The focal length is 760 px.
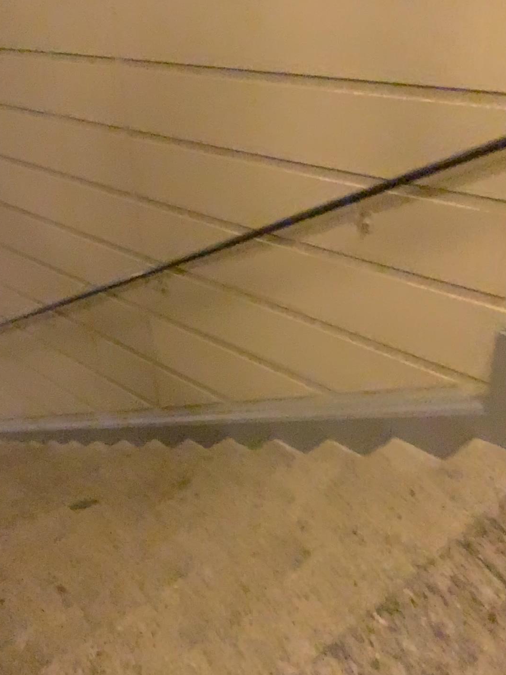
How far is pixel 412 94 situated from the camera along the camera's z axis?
2425mm

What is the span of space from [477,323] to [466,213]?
365 mm

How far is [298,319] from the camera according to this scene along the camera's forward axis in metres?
3.17

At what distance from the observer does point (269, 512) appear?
2.66 m

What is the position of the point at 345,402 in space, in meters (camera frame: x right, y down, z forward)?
(0.37, 0.26, 3.09)

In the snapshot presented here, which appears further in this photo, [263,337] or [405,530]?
[263,337]

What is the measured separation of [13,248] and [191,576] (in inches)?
124

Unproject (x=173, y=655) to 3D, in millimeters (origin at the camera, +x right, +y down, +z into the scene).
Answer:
(-199, 800, 1886)

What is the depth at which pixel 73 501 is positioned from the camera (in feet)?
11.8

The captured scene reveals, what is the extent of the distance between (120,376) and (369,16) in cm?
261

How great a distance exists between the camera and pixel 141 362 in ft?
13.8

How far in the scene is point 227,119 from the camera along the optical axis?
3.08 metres

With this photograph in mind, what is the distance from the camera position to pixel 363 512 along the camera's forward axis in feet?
7.94

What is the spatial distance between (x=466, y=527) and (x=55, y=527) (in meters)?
1.88

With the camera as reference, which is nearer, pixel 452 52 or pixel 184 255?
pixel 452 52

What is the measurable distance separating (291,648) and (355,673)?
24 cm

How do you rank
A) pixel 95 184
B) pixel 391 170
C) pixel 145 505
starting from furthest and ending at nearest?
1. pixel 95 184
2. pixel 145 505
3. pixel 391 170

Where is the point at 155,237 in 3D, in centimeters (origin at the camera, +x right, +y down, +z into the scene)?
(-47, -48, 371)

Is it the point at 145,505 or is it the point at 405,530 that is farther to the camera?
the point at 145,505

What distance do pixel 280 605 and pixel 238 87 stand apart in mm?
1946

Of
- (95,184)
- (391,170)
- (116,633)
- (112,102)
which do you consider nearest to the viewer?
(116,633)

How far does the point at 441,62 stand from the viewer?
2320 millimetres

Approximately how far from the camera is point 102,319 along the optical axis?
14.3 feet
